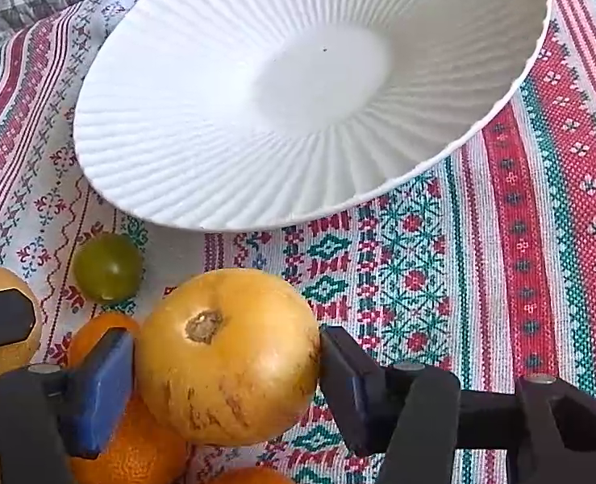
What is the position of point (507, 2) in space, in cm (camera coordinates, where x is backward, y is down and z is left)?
(-20.6, -8.9, -8.2)

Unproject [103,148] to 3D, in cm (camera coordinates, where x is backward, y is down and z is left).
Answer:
(-23.9, -3.9, 8.1)

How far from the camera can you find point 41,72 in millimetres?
367

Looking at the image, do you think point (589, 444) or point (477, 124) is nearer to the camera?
point (589, 444)

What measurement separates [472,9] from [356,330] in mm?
135

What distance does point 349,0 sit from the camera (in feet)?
0.893

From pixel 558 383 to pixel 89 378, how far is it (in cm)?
8.1

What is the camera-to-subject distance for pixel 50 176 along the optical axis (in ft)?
0.969

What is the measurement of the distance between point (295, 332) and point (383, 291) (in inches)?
2.90

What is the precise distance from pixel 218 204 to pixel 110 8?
0.728ft

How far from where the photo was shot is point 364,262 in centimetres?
20.8

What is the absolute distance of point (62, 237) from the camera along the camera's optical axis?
0.905 feet

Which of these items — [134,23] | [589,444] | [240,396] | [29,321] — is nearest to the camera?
[589,444]

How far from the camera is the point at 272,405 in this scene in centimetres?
12.7

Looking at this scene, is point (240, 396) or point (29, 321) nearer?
point (240, 396)

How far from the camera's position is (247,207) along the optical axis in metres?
0.198

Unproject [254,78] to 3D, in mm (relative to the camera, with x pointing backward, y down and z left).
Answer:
(-277, -77, 20)

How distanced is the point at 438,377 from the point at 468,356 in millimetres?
83

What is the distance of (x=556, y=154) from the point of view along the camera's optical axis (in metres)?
0.195

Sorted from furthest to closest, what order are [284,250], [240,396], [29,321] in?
[284,250] > [29,321] > [240,396]

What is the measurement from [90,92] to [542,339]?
8.62 inches

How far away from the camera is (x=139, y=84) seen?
0.891ft

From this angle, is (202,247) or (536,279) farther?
(202,247)
